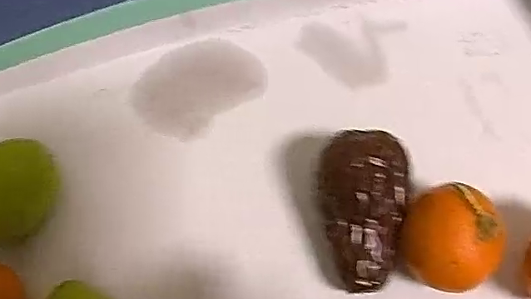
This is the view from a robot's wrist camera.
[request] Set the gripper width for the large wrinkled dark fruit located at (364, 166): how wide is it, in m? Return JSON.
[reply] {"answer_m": 0.028}
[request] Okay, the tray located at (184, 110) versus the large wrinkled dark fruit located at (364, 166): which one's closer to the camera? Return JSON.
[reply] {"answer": "large wrinkled dark fruit"}
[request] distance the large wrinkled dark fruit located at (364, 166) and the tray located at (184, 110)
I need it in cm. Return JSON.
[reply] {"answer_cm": 8.9}
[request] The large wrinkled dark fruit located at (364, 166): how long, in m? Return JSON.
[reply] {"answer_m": 0.053}
